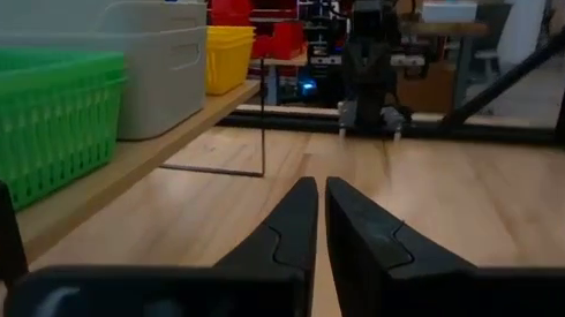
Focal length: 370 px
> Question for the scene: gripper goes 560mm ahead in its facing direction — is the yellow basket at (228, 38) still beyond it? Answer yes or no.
No
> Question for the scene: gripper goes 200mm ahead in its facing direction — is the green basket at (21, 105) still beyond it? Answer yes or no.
No
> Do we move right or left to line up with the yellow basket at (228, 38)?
Left
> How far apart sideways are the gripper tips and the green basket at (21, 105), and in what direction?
13.9cm to the left
